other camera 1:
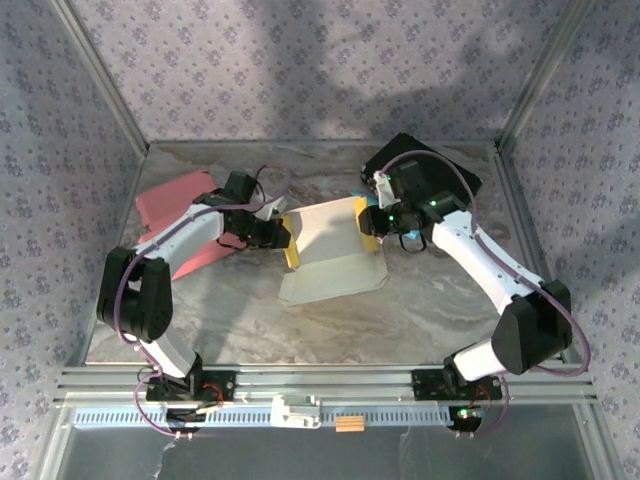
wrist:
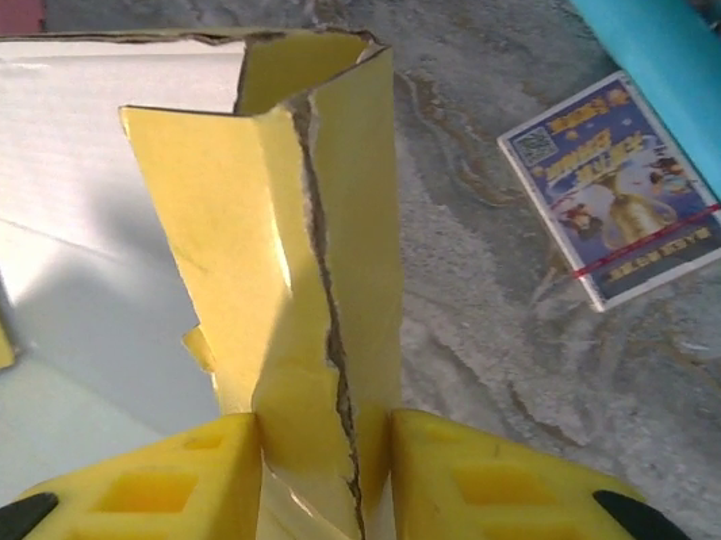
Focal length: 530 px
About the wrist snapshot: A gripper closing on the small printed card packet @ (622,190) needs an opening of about 6 cm.
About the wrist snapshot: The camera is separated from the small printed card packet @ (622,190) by 22 cm.
